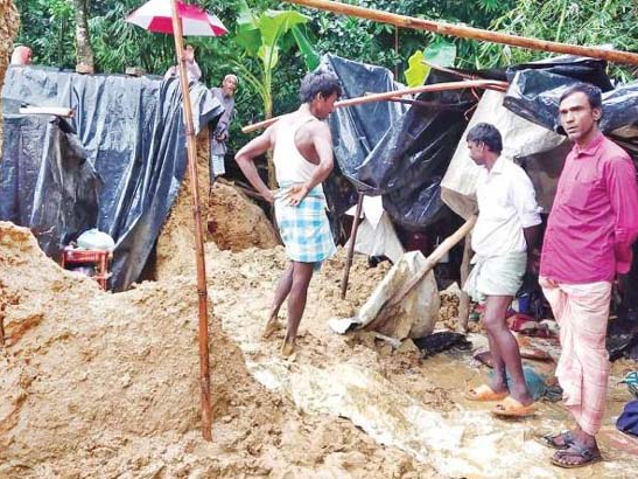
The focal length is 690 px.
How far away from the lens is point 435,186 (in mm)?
5975

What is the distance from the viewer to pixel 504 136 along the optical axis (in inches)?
188

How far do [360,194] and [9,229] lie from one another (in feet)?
12.8

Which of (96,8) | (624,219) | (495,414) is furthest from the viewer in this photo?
(96,8)

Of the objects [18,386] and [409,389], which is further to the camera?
[409,389]

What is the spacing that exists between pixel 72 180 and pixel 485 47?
6307 mm

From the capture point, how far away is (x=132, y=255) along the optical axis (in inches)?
275

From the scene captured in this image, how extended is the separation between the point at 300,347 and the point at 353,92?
9.19ft

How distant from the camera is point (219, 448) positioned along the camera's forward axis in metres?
2.73

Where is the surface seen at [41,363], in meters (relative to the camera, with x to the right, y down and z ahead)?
(-1.02, 0.46, 2.51)

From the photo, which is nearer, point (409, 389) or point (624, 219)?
point (624, 219)

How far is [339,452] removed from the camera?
3.08m

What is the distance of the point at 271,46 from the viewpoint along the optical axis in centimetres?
1005

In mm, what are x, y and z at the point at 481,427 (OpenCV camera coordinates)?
(922, 1068, 3996)

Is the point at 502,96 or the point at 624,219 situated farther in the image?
the point at 502,96

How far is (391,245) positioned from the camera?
287 inches

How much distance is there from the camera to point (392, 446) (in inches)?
134

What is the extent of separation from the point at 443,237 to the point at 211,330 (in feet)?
15.2

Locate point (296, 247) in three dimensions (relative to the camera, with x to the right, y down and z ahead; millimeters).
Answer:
(-143, 49, 4428)

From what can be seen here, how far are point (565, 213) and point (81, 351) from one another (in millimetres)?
2392

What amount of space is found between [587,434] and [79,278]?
8.47 feet

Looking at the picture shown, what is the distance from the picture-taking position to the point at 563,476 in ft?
11.2

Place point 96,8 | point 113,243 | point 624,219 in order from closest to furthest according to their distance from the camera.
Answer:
point 624,219 → point 113,243 → point 96,8
